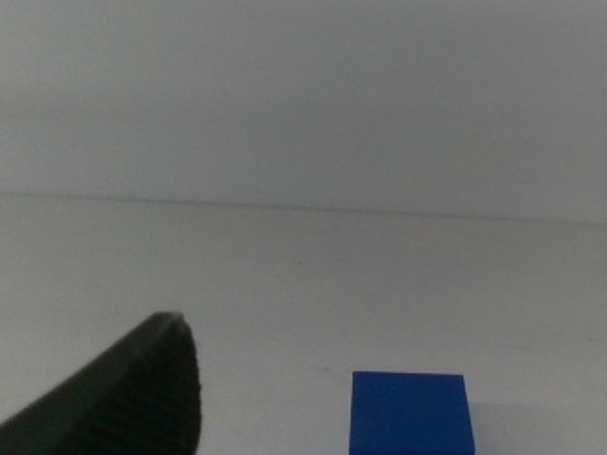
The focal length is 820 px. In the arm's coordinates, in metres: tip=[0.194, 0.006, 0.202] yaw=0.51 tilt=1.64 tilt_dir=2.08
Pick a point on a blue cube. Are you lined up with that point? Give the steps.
Blue cube: pixel (409, 423)
Where the gripper would land if lowered vertically: below the image
Gap right in the image ≈ 0.006 m
Gap up in the image ≈ 0.188 m
Image right, in the arm's axes = (cos(yaw), sin(yaw)) = (cos(0.51), sin(0.51)) = (0.873, 0.488)
Image up, in the arm's axes = (-sin(yaw), cos(yaw)) = (-0.488, 0.873)
Move = gap right × image right + gap up × image up = 0.006 × (0.873, 0.488) + 0.188 × (-0.488, 0.873) = (-0.087, 0.167) m
Goal = tip + move = (0.194, 0.006) + (-0.087, 0.167) = (0.107, 0.173) m
Distance to move = √((-0.087)² + 0.167²) = 0.188 m
Lined up (within 0.02 m)? 0.188 ≥ 0.02, so no
